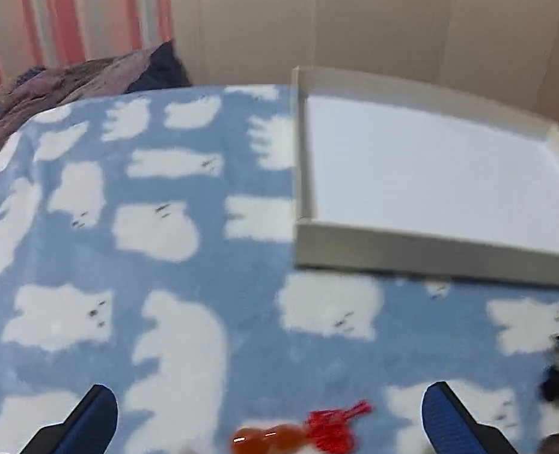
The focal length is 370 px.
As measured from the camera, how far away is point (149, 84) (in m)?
0.914

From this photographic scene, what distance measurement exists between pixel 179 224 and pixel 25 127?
28.4 cm

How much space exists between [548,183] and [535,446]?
0.933ft

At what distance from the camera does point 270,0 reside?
2.914 ft

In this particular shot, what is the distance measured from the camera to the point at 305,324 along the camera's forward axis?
18.7 cm

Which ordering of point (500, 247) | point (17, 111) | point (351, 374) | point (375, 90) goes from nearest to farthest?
point (351, 374) → point (500, 247) → point (375, 90) → point (17, 111)

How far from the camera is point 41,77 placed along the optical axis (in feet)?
3.398

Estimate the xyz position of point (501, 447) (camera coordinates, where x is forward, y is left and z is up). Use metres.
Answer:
(0.066, -0.055, -0.051)

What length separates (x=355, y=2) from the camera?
88.9 centimetres

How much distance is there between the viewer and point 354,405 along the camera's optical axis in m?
0.155

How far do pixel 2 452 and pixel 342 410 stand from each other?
0.170 m

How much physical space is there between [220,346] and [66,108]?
357mm

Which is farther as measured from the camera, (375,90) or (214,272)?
(375,90)

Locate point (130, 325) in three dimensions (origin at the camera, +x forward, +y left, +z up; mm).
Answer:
(178, 78, -50)

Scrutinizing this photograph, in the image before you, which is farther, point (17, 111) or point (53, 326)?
point (17, 111)

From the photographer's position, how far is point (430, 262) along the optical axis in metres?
0.205

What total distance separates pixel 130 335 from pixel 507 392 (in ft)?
0.677

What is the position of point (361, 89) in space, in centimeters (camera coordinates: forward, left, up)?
(36.9, -8.6, 14.8)

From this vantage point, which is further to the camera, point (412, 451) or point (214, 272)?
point (214, 272)

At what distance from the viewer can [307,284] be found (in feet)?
0.676

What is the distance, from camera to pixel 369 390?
16.1cm

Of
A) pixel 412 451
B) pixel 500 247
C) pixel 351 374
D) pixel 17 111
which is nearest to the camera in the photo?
pixel 412 451

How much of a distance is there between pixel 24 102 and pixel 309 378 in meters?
1.234
